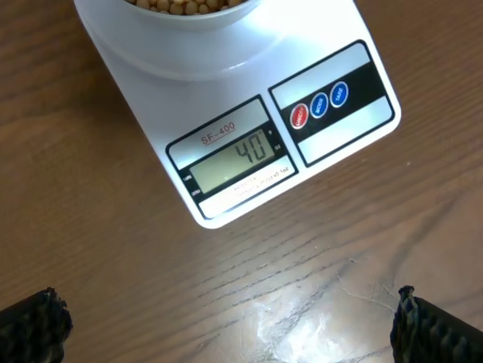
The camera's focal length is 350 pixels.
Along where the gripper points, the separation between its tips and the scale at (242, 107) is 5.7 in.
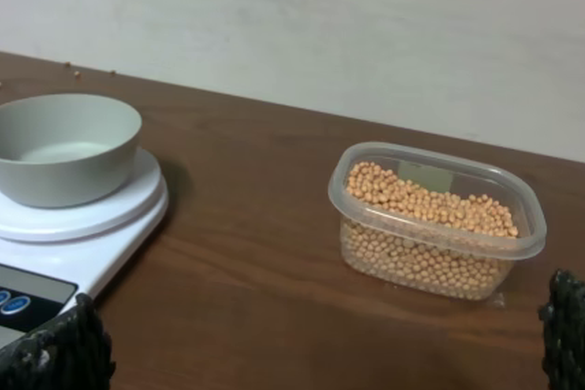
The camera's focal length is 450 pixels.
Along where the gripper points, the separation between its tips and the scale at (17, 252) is 7.1 in.
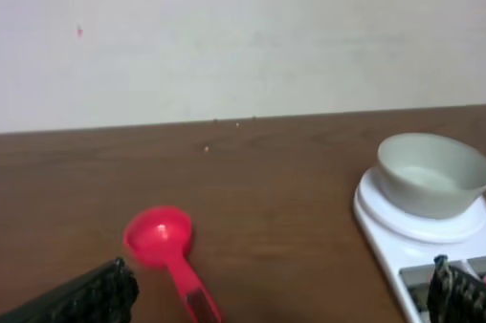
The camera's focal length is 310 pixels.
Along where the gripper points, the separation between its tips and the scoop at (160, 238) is 7.9 in.
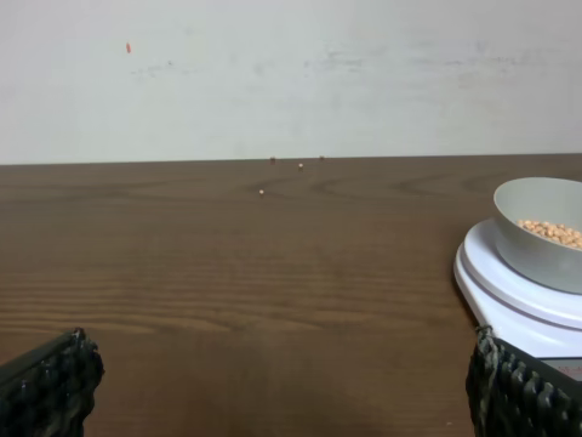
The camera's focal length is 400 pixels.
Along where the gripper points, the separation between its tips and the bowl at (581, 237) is 9.0 in.
